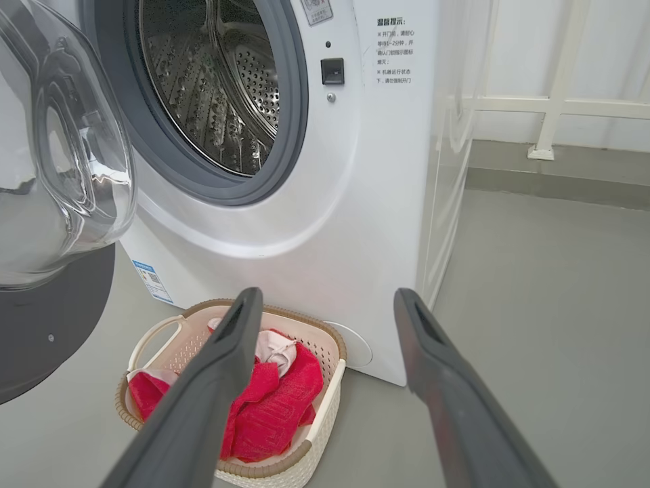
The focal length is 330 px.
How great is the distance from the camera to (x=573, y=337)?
0.603 m

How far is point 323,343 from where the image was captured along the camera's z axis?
0.506m

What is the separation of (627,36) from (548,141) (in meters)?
0.312

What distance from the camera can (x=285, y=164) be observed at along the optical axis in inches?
15.66

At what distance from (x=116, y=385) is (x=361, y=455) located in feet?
1.559

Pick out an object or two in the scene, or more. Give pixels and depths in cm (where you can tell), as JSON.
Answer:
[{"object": "blue label sticker", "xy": [154, 282], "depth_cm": 72.7}, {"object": "basket", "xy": [331, 353]}]

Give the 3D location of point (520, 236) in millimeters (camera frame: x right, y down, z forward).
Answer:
(494, -19, 849)

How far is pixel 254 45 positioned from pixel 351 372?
0.639 meters

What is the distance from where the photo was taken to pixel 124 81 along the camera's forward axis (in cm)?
47.1

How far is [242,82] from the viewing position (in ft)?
2.247

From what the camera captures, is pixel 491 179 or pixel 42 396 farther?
pixel 491 179

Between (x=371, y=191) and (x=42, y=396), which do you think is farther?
(x=42, y=396)

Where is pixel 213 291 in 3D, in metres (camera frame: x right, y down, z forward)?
(-0.210, 0.088, 0.624)

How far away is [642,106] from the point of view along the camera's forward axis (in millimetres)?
865

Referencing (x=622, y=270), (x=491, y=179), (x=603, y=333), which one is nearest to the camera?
(x=603, y=333)

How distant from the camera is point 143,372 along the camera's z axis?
1.539ft

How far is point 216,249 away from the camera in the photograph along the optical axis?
0.543 metres

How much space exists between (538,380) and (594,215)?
22.95 inches
